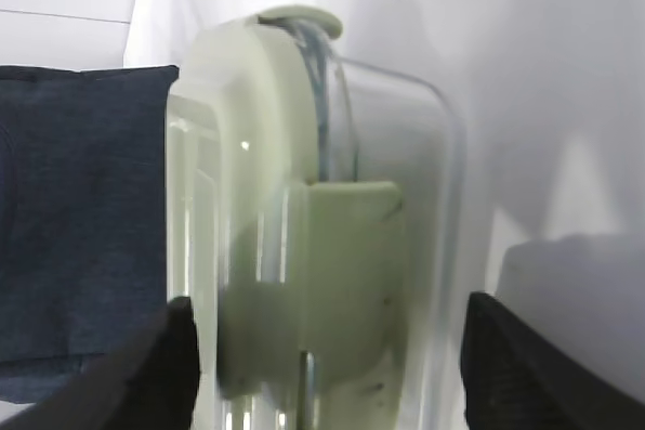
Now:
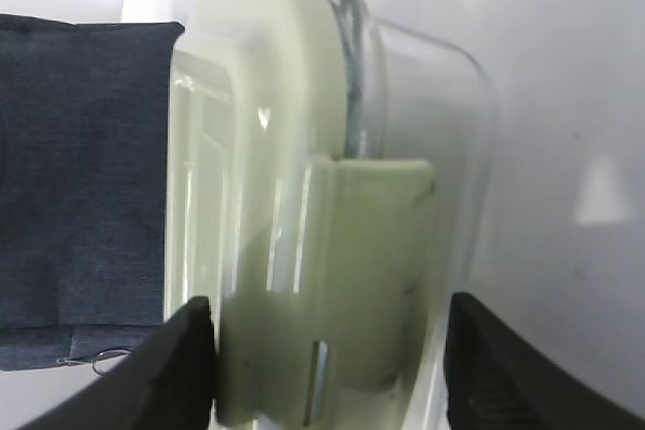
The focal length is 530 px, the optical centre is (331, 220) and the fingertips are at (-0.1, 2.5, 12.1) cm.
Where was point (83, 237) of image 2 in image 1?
[90, 270]
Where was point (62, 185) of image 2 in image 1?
[69, 221]
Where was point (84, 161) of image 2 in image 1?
[90, 198]
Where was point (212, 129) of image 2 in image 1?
[205, 165]
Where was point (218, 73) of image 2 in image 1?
[206, 113]
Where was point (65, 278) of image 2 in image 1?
[73, 310]
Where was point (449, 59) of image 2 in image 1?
[412, 90]
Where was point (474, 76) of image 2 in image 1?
[437, 104]
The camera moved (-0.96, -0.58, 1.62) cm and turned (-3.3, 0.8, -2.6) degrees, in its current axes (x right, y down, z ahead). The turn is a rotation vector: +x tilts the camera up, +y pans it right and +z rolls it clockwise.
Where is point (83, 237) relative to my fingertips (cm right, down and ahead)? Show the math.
Same point in image 1: (90, 270)
Lens distortion: small
Without the rotation = (90, 270) rotated by (3.3, -0.8, 2.6) degrees = (80, 228)
Shift in y = 228 - 237 = -9 px, too small to triangulate
Estimated depth ~ 33.1 cm
Right of the camera ~ -15.3 cm
Down from the camera ~ 1.1 cm
Offset = (right, down, depth) - fingertips = (-15.3, 1.1, 33.1) - (-0.1, 2.5, 12.1) = (-15.2, -1.4, 21.0) cm
Between the fingers? no
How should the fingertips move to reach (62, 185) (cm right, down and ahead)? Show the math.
Same point in image 1: (69, 221)
Lens distortion: small
Without the rotation = (69, 221) rotated by (3.3, -0.8, 2.6) degrees = (60, 178)
Shift in y = 178 - 185 = -7 px, too small to triangulate
Estimated depth ~ 32.5 cm
Right of the camera = (x - centre x) * depth / focal length = (62 - 331) * 32.5 / 530 = -16.5 cm
Down from the camera = (y - centre y) * depth / focal length = (185 - 220) * 32.5 / 530 = -2.1 cm
Offset = (right, down, depth) - fingertips = (-16.5, -2.1, 32.5) - (-0.1, 2.5, 12.1) = (-16.4, -4.6, 20.4) cm
Between the fingers? no
